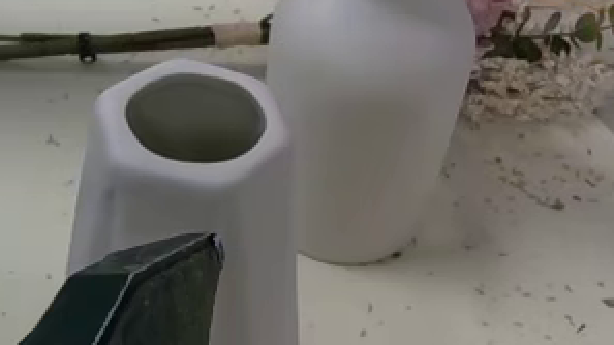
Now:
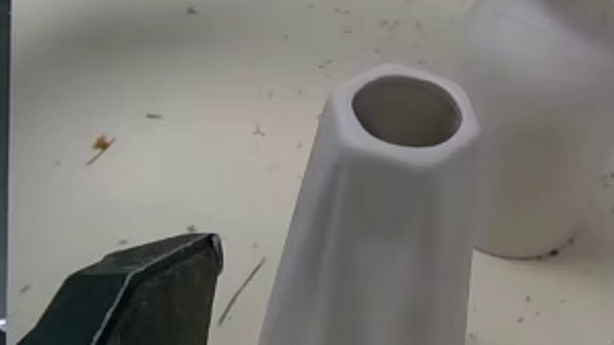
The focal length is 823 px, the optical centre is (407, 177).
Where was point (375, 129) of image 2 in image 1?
[156, 143]
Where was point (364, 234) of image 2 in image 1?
hidden
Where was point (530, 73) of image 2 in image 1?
[354, 60]
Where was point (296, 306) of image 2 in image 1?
out of view
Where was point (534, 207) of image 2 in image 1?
[370, 208]
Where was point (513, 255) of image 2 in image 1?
[351, 261]
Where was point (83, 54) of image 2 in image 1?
out of view
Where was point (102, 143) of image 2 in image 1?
out of view
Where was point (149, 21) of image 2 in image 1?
out of view
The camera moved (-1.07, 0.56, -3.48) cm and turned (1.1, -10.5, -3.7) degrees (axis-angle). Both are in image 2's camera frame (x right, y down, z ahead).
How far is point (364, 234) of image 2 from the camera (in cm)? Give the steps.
Same point in image 1: hidden, so can't triangulate
Depth ≈ 21.1 cm
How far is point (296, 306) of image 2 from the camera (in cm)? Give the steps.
Same point in image 1: out of view, so can't triangulate
Depth ≈ 23.9 cm
